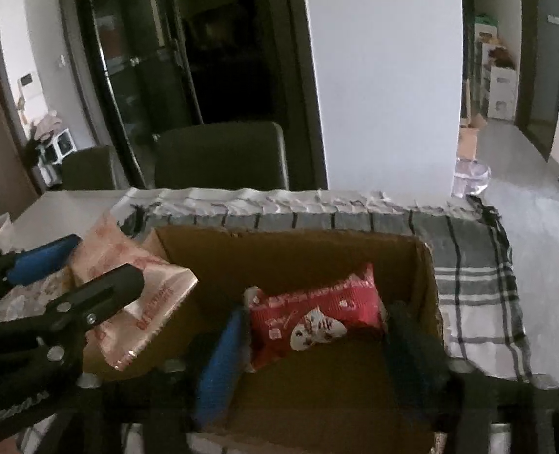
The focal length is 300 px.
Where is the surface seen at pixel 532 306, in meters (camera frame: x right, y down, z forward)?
(1.068, 0.351, 0.916)

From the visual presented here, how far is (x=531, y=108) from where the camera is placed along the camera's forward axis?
2.005 m

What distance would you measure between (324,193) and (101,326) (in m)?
0.452

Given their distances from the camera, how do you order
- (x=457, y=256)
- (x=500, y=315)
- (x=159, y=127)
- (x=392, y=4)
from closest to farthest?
(x=500, y=315) → (x=457, y=256) → (x=392, y=4) → (x=159, y=127)

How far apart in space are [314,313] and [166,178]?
697mm

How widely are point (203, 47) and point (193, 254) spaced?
144.6 cm

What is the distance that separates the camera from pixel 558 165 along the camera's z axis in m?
1.505

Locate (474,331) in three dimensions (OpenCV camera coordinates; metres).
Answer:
(0.209, 0.116, 0.263)

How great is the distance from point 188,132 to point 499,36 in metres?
3.729

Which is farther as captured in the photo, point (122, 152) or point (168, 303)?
point (122, 152)

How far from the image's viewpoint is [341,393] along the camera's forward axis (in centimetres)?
23.4

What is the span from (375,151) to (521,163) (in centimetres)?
154.9

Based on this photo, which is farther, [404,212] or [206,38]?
[206,38]

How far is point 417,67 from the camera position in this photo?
3.104ft

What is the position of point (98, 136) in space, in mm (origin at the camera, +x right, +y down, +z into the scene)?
(-1249, -602, 1724)

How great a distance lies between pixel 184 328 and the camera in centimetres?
30.0

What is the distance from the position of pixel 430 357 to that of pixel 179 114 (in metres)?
1.761

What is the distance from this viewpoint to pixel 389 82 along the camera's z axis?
3.366ft

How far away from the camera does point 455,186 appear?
1310 mm

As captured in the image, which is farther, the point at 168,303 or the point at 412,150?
the point at 412,150

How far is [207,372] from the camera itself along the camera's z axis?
0.235ft

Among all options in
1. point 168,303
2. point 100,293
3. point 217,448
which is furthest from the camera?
point 217,448

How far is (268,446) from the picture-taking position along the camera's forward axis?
10.7 cm
